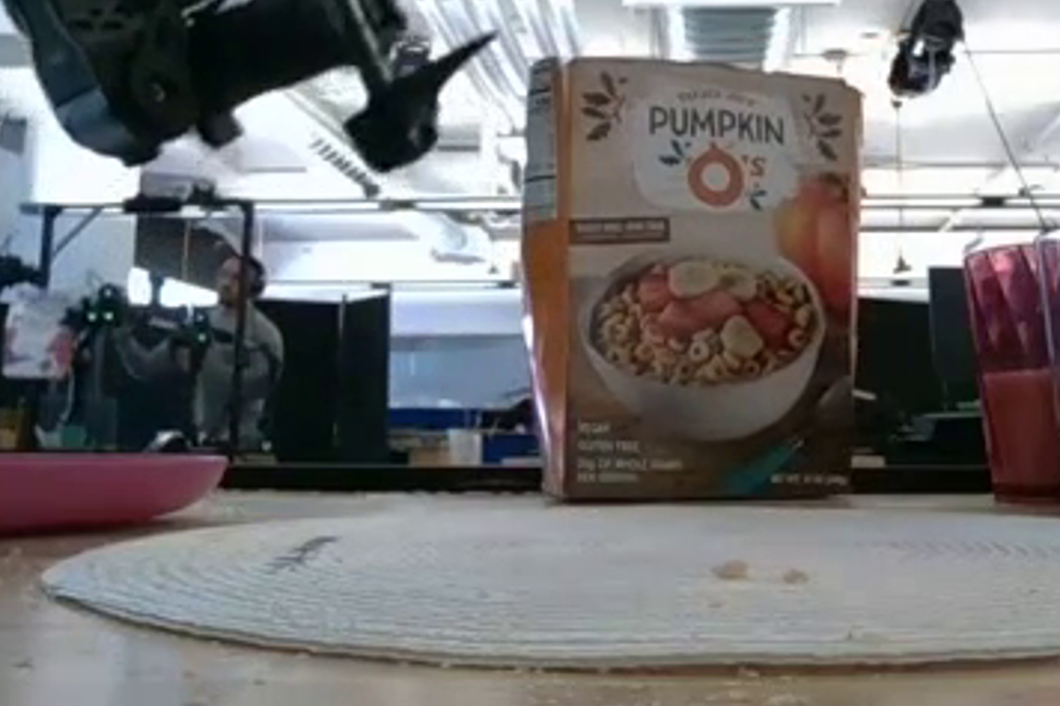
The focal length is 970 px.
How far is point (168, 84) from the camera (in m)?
0.557
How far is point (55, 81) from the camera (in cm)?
55.5
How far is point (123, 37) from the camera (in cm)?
54.3
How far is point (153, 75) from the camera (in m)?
0.550
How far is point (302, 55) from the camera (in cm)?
58.6
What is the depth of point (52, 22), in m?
0.533
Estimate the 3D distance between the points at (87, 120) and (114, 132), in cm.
1.8
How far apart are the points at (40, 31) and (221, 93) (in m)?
0.099
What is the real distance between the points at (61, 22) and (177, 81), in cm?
6.2
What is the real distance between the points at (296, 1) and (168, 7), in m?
0.071
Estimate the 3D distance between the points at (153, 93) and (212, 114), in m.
0.087
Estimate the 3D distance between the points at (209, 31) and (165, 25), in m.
0.033
